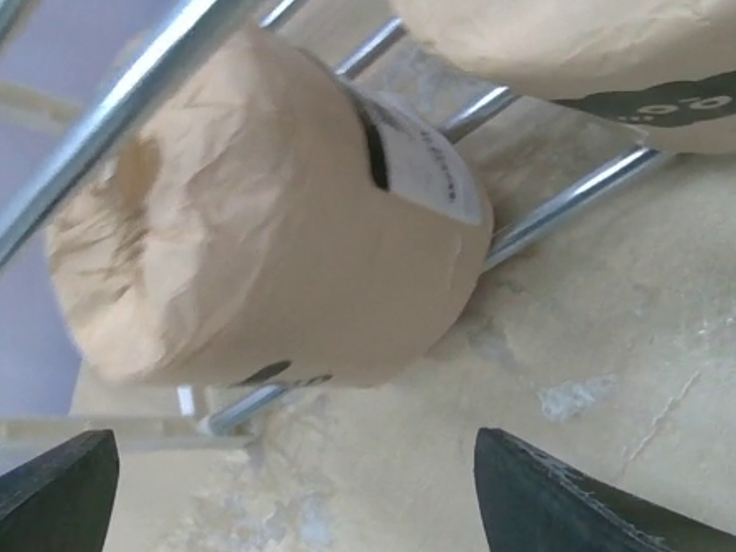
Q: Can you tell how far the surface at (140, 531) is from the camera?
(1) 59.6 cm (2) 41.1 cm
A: 2
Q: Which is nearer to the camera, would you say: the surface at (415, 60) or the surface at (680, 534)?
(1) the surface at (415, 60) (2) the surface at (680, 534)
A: 2
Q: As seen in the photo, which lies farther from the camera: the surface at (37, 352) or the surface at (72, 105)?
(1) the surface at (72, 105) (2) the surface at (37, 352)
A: 2
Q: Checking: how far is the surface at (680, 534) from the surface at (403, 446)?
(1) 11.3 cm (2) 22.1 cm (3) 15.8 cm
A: 2
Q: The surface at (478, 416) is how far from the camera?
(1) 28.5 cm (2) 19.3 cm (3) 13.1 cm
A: 1
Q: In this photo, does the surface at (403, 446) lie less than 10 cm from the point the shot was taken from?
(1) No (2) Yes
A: 1
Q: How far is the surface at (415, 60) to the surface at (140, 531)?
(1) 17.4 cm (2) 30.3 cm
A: 2
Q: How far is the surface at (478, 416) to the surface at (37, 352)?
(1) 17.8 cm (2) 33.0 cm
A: 2
